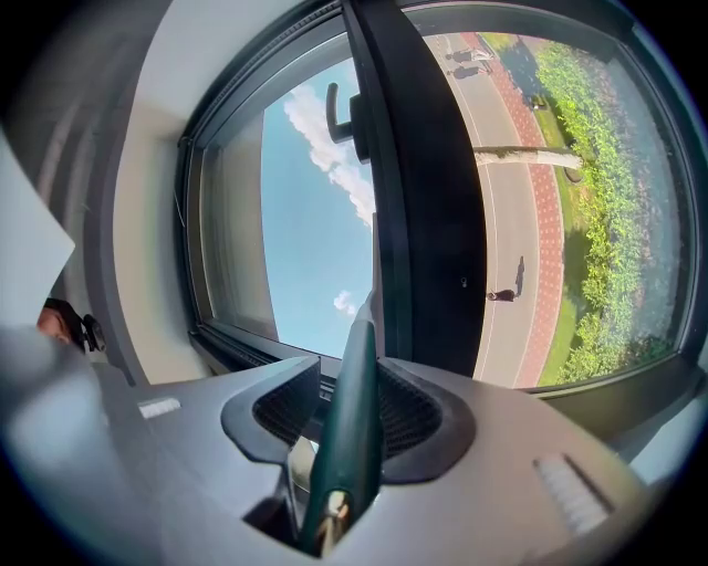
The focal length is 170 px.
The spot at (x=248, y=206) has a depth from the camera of 483 millimetres.
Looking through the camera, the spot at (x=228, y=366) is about 335 millimetres away.
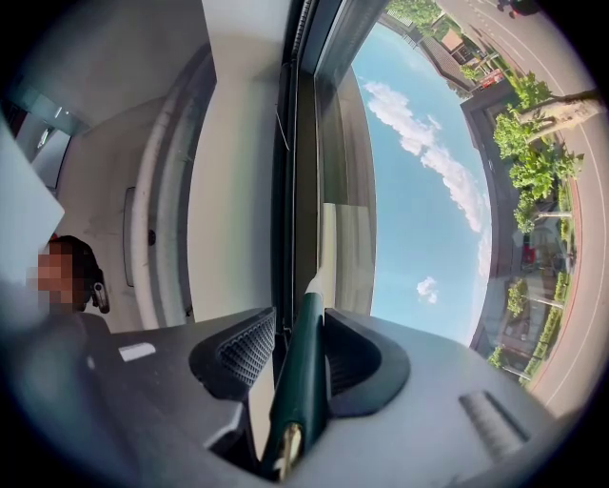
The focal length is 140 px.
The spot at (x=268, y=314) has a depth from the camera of 91 millimetres.
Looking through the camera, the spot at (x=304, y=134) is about 274 millimetres away.
